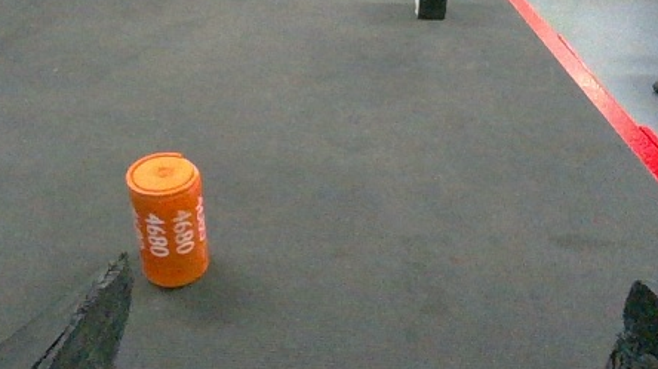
Q: Please work out how wide the orange cap is. In centimetres, please. No need to be exact. Leave out the unit.
A: 4
Q: What's the depth to the orange cap (centimetres)? No need to be exact. Leave out the unit.
A: 37
Q: length the orange cap please
In centimetres, please. No need to be exact. Leave out the unit.
A: 9
